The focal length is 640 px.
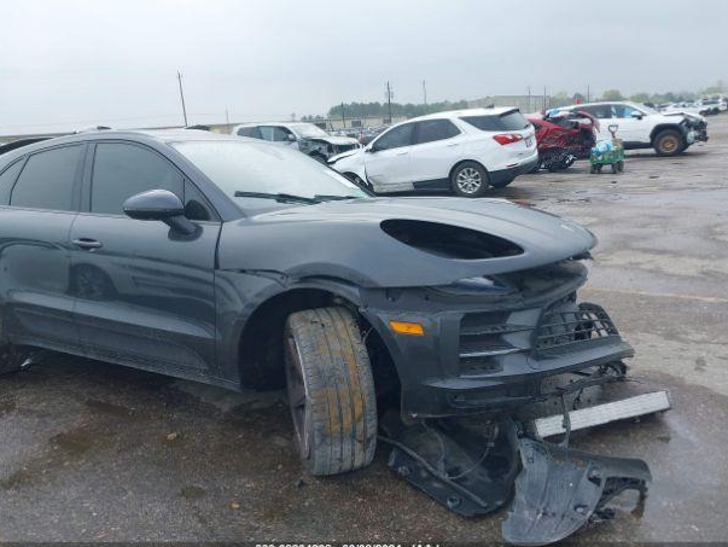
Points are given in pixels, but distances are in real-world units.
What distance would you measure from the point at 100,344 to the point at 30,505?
98cm

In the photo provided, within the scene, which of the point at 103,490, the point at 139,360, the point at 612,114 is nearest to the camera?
the point at 103,490

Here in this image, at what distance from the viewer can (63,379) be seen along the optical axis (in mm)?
4173

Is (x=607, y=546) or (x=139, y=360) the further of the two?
(x=139, y=360)

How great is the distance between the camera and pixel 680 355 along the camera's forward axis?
4000mm

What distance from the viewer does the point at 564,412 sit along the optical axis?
280cm

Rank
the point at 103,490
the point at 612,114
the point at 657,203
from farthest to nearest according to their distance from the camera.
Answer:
1. the point at 612,114
2. the point at 657,203
3. the point at 103,490

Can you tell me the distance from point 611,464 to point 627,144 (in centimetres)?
1824

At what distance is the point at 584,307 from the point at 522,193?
402 inches

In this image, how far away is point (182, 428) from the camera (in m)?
3.44

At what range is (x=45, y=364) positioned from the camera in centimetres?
446

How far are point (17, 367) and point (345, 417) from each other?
2.72m

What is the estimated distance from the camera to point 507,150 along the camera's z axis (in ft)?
38.1

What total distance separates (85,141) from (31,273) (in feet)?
2.76

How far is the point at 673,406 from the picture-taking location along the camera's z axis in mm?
3376

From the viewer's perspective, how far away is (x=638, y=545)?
2.35m

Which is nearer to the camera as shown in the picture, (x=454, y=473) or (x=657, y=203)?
(x=454, y=473)

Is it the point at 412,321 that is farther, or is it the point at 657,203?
the point at 657,203

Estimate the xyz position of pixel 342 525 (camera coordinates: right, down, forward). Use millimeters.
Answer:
(-87, 1010, 2561)

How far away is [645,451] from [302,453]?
5.20ft

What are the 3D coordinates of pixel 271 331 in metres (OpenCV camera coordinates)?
(-0.46, 0.28, 3.13)

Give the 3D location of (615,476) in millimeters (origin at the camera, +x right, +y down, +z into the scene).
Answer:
(935, 755, 2388)

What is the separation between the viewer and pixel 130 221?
133 inches
